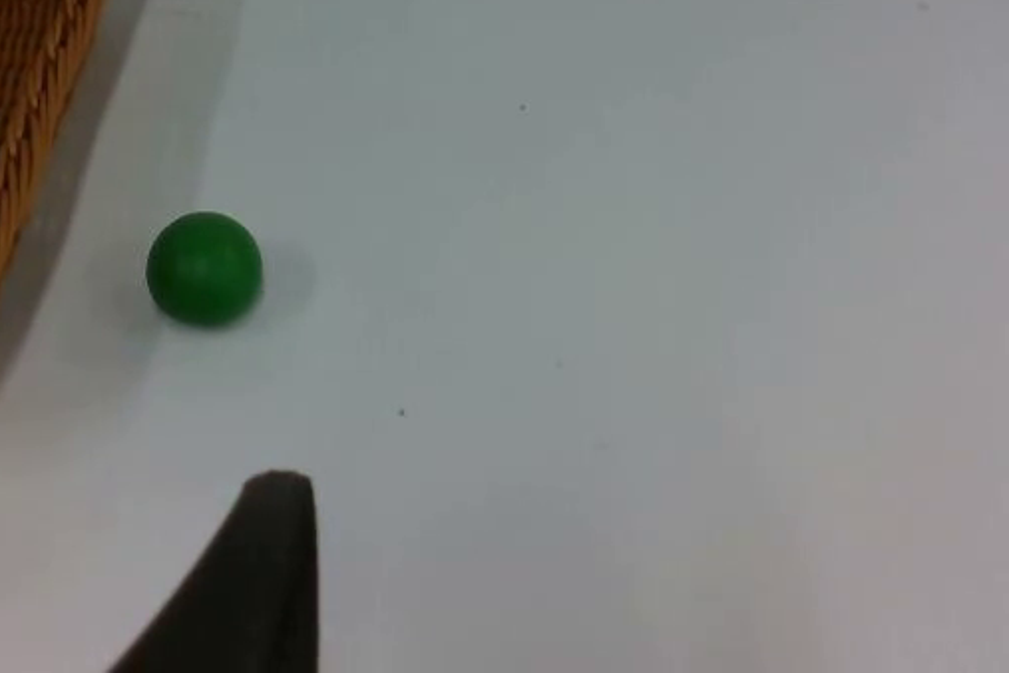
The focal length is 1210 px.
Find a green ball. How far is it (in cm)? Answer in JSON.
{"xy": [207, 267], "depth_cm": 44.4}
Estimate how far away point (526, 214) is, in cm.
50.5
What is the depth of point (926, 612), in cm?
38.8
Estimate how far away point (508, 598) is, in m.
0.393
